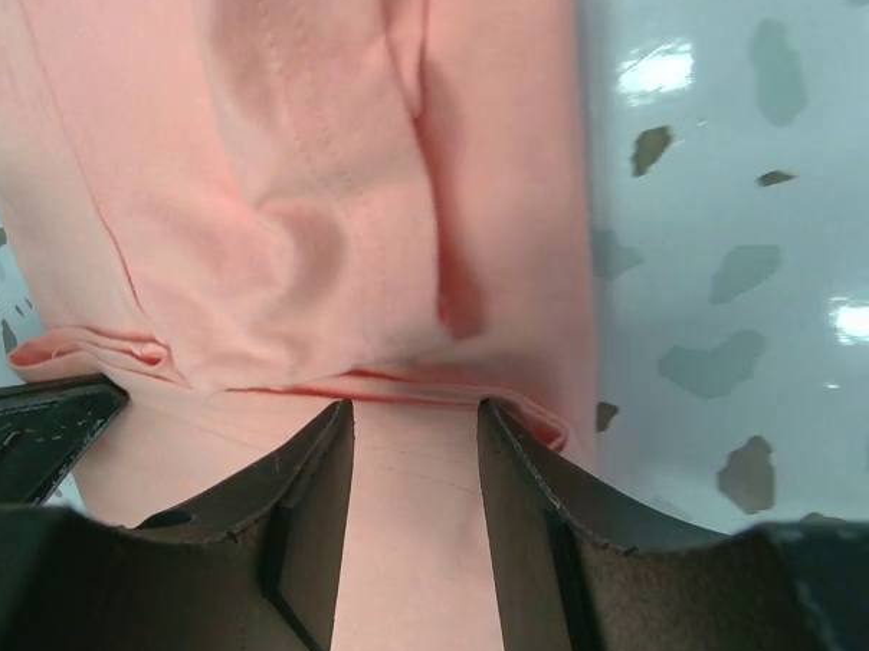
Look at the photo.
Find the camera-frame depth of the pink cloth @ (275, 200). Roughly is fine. 14 cm.
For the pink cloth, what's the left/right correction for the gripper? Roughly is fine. 3 cm left.
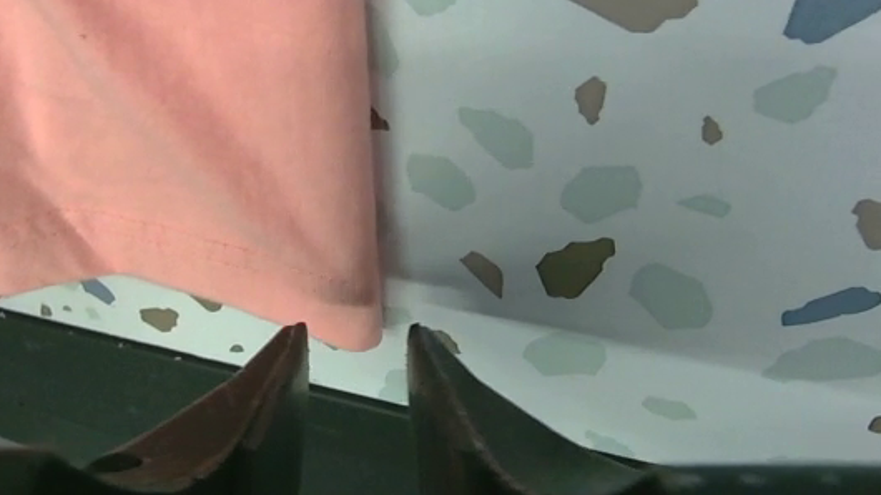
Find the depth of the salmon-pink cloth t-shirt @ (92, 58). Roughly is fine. 13 cm.
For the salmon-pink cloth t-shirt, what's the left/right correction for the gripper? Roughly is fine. 5 cm left.
